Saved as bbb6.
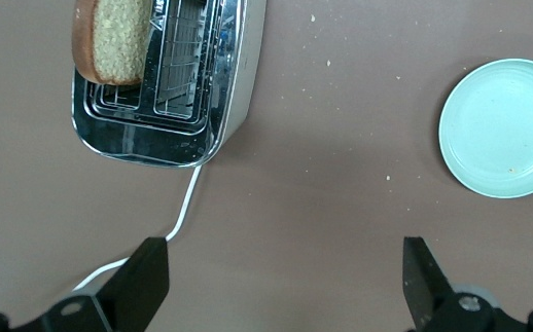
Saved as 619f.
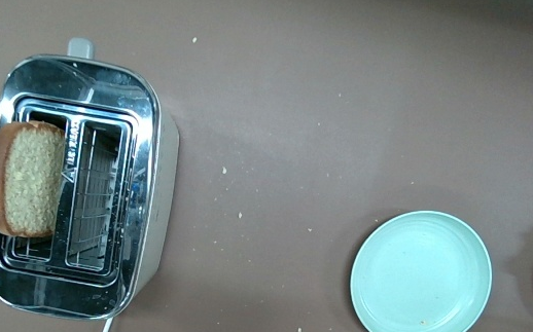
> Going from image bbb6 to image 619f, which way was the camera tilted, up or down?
up
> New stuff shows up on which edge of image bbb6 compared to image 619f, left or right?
left
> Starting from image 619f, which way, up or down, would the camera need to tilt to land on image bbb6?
down
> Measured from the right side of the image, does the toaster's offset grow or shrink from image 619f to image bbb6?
shrink
